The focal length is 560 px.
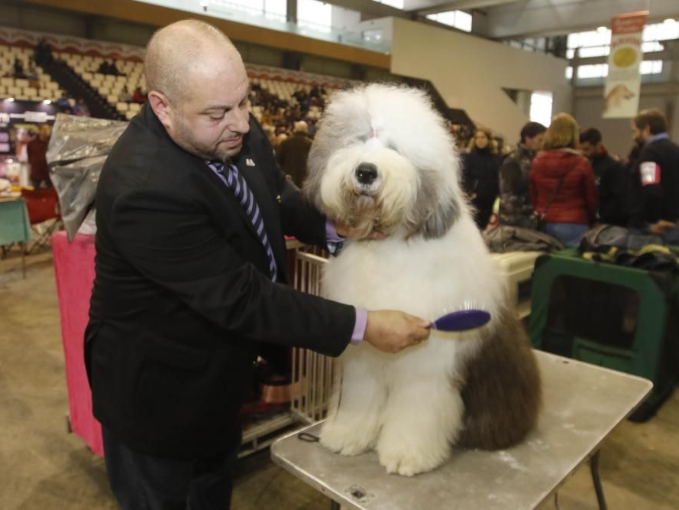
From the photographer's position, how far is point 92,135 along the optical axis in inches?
96.4

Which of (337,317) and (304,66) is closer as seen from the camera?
(337,317)

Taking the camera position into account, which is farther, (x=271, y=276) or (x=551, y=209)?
(x=551, y=209)

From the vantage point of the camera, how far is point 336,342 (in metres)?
1.30

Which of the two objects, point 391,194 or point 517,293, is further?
point 517,293

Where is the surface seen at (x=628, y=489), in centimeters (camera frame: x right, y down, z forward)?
(137, 111, 263)

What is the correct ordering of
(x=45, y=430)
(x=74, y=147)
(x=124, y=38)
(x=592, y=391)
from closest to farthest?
(x=592, y=391) < (x=74, y=147) < (x=45, y=430) < (x=124, y=38)

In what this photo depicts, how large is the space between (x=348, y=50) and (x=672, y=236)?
37.7 feet

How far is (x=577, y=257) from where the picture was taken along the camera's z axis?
137 inches

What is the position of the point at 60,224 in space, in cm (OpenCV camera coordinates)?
(-369, -40, 744)

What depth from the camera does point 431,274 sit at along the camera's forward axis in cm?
136

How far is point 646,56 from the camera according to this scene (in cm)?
2000

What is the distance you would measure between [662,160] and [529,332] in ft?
5.08

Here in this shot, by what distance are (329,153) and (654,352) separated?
105 inches

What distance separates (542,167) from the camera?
414cm

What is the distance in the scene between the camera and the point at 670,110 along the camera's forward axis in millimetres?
19227

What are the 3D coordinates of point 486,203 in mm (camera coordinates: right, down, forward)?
(1399, -488, 5310)

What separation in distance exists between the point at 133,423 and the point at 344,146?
88 cm

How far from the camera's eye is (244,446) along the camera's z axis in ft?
8.94

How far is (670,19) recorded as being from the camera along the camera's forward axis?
49.9 ft

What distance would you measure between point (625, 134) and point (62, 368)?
21.3 m

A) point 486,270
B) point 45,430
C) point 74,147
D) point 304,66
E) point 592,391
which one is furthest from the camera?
point 304,66

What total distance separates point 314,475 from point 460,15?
20138 millimetres
